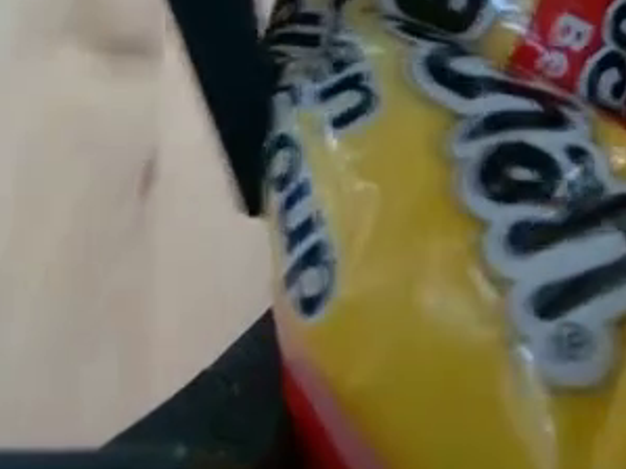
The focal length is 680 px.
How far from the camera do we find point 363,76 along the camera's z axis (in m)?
0.084

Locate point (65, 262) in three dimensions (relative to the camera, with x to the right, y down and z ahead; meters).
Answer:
(-0.079, 0.009, 0.220)

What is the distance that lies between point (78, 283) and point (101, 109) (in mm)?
97

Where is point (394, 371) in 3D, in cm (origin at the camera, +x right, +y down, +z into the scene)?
(0.8, 1.4, 6.8)

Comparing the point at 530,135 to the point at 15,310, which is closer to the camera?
the point at 530,135

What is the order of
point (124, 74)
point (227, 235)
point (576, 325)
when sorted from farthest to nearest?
point (124, 74) → point (227, 235) → point (576, 325)

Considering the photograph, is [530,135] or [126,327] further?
[126,327]

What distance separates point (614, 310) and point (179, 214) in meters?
0.193

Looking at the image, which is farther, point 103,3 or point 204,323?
point 103,3

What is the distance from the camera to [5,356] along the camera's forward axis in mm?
194

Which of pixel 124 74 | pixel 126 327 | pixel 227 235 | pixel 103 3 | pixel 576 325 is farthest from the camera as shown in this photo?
pixel 103 3

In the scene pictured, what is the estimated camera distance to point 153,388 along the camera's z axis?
189mm

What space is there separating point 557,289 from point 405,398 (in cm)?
1.8

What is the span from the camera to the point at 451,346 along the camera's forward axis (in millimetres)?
66

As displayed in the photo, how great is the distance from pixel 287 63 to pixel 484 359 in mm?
48

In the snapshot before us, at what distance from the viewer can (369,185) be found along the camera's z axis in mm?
76

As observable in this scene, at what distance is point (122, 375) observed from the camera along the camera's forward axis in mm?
192

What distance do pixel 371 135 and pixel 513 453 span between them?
37 mm

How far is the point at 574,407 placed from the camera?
0.061m

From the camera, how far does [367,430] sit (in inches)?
2.73

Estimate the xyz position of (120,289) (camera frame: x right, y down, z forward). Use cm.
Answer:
(-6.0, 1.7, 21.4)

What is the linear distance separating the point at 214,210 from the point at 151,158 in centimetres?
3.9

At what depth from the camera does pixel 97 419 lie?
0.596 ft
